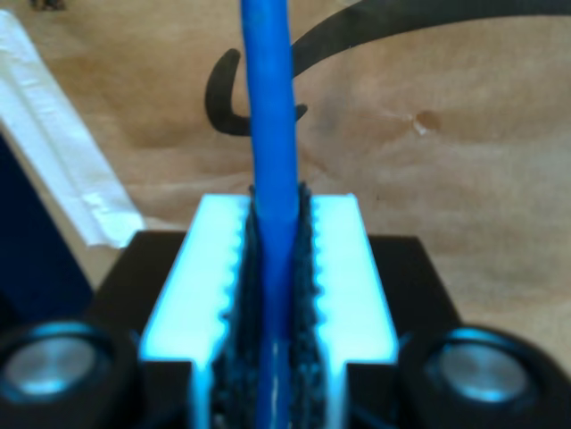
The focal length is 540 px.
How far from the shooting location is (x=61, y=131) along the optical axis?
0.307 m

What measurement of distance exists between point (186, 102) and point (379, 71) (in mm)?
101

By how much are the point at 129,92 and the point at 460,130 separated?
170 millimetres

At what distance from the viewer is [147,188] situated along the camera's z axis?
32.8 centimetres

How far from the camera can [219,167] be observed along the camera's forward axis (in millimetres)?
312

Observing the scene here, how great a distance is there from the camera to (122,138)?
30.6cm

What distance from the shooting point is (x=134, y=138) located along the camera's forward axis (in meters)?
0.305

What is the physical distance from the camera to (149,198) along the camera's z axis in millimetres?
333

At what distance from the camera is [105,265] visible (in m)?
0.375

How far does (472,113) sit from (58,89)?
212 millimetres

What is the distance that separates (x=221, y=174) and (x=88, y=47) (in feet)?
0.312

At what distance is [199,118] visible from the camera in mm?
291

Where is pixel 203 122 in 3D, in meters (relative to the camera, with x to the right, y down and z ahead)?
(-0.047, -0.048, 0.292)

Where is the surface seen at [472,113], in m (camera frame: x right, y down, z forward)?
(0.086, -0.047, 0.262)

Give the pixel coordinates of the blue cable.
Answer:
[268,134]
